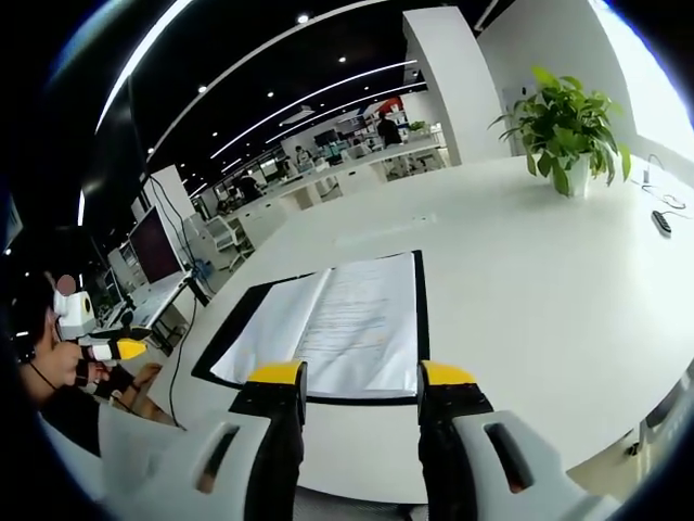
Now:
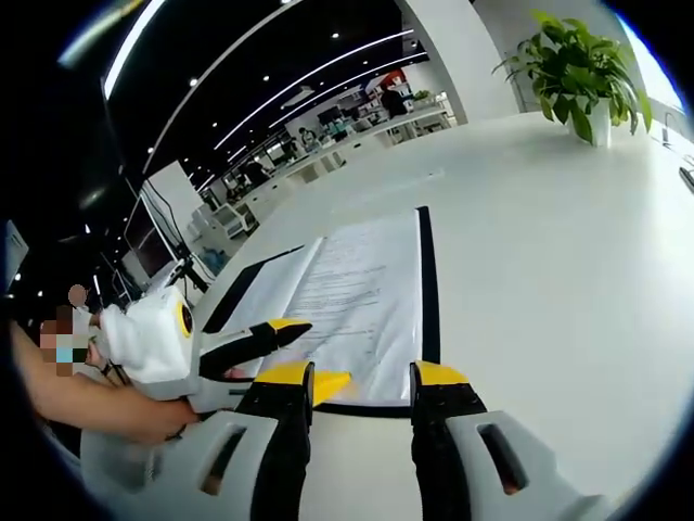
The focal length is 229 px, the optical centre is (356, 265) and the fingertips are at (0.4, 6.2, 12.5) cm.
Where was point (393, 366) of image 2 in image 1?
[397, 367]
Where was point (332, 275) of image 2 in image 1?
[343, 302]
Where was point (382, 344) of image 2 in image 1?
[387, 353]
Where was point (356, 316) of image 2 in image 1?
[366, 335]
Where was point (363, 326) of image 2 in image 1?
[373, 342]
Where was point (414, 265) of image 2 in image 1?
[411, 298]
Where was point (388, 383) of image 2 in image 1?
[394, 379]
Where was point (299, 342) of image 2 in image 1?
[320, 353]
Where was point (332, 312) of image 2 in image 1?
[346, 331]
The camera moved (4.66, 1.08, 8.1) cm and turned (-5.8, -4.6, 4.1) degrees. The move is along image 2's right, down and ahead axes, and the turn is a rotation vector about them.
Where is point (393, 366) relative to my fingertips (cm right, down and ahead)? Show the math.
In image 1: (397, 367)
Lens distortion: too large to triangulate
Depth ≈ 16.8 cm
Right of the camera ≈ 2.9 cm
Down from the camera ≈ 8.0 cm
From the fingertips = (right, down, depth) − fingertips = (2.9, 8.0, 16.8) − (0.4, 6.2, 12.5) = (2.5, 1.8, 4.3) cm
Would the fingertips close on that exact spot? no
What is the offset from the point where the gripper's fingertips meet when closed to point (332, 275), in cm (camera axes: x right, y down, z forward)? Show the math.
In image 1: (343, 302)
Lens distortion: small
With the camera's turn undone = (343, 302) rotated by (5.8, 4.6, -4.1) degrees = (363, 279)
Disparity in x = 363 − 332 = 31 px
Pixels from centre = 363 − 356 = 7 px
Depth = (focal length × move right − pixels from centre × move ahead) / disparity = (229 × 4.66 − 7 × 8.1) / 31 = (1067.14 − 56.7) / 31 = 1010.44 / 31 = 32.6 cm
Right of the camera = (x − centre x) × depth / focal length = (332 − 356) × 32.6 / 229 = -3.4 cm
Down from the camera = (y − centre y) × depth / focal length = (275 − 265) × 32.6 / 229 = 1.4 cm
From the fingertips = (right, down, depth) − fingertips = (-3.4, 1.4, 32.6) − (0.4, 6.2, 12.5) = (-3.8, -4.8, 20.1) cm
Would the fingertips close on that exact spot? no
